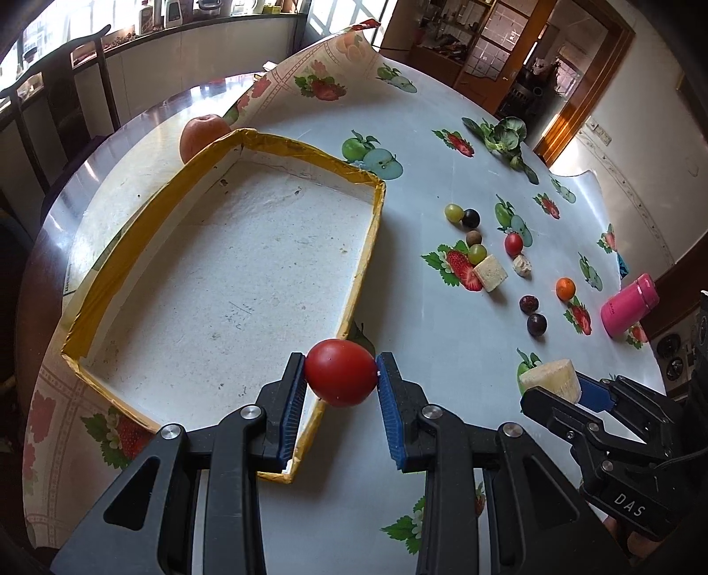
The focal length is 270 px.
> Seen from the reverse side of a transparent slide of this photo, which side of the red date is the red tomato at x=340, y=373 on: right or left?
Right.
> Looking from the bottom of the picture upward, is the small tomato at x=513, y=244 seen earlier than the apple?
Yes.
> If someone named the wrong side of the apple for the dark plum from the camera's view, which side would the error say: right or left?
Left.
> Of the two ends of the x-interval covering the red date and the apple, which, left or right, is set by the apple?
Left.
> If a robot cleared objects in order of distance from the camera, farthest first, would the red tomato at x=340, y=373 be cleared before the dark plum?
No.
> To make the apple as far from the camera as the red tomato at x=340, y=373, which way would the apple need to move, toward the camera or away from the camera?
Toward the camera.
